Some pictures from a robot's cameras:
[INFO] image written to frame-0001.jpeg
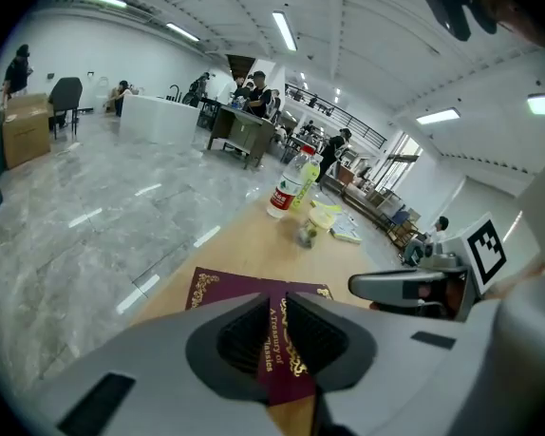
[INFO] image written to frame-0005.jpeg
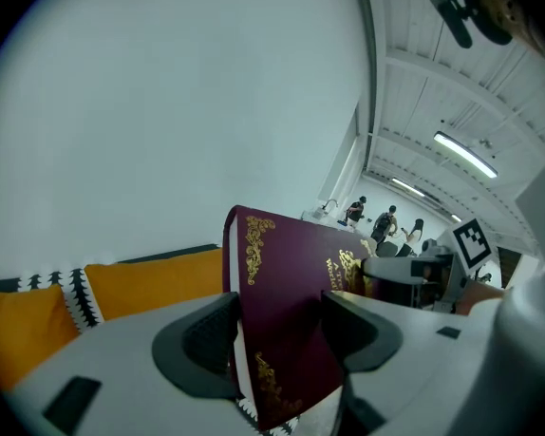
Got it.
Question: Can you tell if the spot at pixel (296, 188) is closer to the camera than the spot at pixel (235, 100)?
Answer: no

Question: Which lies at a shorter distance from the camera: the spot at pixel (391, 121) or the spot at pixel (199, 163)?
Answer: spot at pixel (199, 163)

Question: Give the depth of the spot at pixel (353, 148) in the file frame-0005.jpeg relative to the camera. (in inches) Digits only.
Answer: 101.1

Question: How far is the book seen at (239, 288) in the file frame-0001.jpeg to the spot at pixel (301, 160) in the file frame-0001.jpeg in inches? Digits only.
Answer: 13.0

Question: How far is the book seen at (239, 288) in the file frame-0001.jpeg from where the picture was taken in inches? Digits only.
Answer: 6.8

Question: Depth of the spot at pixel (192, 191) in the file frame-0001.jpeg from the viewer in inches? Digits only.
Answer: 44.0

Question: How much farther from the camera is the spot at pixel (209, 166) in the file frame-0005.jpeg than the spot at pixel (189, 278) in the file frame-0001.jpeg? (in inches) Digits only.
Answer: 10.1

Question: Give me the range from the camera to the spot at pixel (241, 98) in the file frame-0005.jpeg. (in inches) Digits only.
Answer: 15.6

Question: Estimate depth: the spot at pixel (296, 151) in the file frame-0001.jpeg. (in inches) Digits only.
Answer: 156.8

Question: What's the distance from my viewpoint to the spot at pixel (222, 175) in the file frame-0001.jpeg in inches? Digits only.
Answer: 63.3

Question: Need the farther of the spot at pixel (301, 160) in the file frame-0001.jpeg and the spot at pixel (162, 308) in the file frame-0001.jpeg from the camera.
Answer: spot at pixel (301, 160) in the file frame-0001.jpeg

